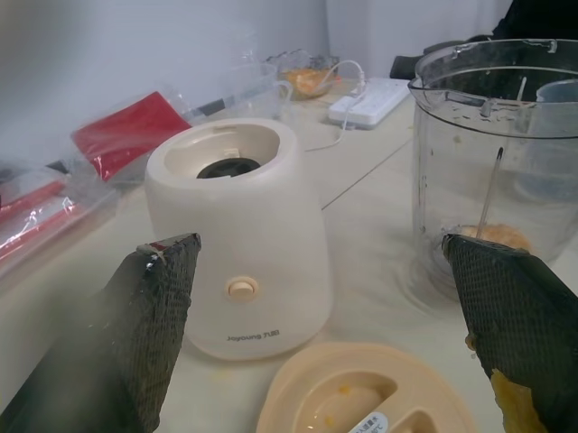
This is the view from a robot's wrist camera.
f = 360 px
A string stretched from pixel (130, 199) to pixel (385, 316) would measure 363 mm.
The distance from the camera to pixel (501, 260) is 75 mm.
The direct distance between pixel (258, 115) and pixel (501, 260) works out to 540 mm.
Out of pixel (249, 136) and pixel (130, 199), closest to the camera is pixel (249, 136).
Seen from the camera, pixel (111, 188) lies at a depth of 471 mm.
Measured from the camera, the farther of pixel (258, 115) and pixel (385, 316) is pixel (258, 115).
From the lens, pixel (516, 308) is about 69 mm away.
